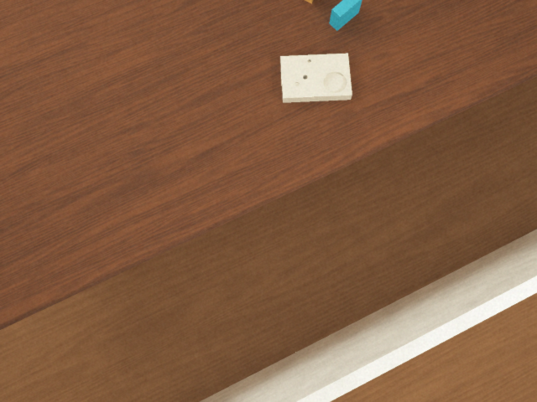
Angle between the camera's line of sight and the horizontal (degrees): 76 degrees
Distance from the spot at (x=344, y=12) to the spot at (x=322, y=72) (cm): 13 centimetres
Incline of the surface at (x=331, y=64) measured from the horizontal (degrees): 0 degrees
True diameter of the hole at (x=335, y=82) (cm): 5 centimetres
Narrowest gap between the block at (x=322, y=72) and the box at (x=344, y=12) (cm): 7 centimetres
